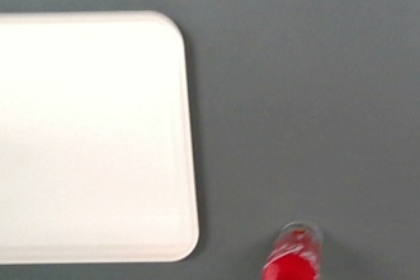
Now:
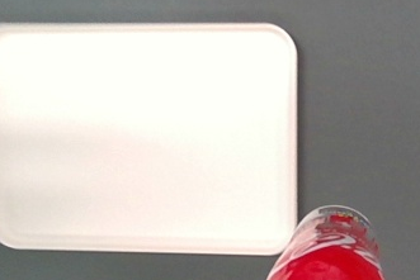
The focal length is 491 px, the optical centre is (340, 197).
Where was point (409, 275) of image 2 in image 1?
[321, 273]
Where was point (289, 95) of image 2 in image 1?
[184, 91]
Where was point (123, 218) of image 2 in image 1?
[17, 226]
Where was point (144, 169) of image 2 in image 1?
[33, 174]
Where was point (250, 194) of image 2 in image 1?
[150, 197]
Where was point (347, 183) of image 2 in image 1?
[251, 182]
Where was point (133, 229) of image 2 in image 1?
[30, 237]
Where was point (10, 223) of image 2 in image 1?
out of view
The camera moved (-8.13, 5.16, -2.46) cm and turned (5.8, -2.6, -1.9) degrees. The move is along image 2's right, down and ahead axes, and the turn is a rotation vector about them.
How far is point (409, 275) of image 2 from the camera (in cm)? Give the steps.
Match in image 1: (321, 273)
Lens distortion: small
Without the rotation = (321, 273) rotated by (-5.8, 2.6, 1.9) degrees = (340, 324)
Parallax in x = 340 − 409 = -69 px
Pixels from centre = 340 − 340 = 0 px
Depth = (focal length × move right − pixels from centre × move ahead) / parallax = (491 × (-8.13) − 0 × (-2.46)) / (-69) = (-3991.83 − 0) / (-69) = -3991.83 / (-69) = 57.9 cm
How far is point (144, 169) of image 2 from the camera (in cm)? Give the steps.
Match in image 1: (33, 174)
Lens distortion: small
Without the rotation = (33, 174) rotated by (-5.8, 2.6, 1.9) degrees = (63, 214)
Parallax in x = 63 − 144 = -81 px
Pixels from centre = 63 − 340 = -277 px
Depth = (focal length × move right − pixels from centre × move ahead) / parallax = (491 × (-8.13) − (-277) × (-2.46)) / (-81) = (-3991.83 − 681.42) / (-81) = -4673.25 / (-81) = 57.7 cm
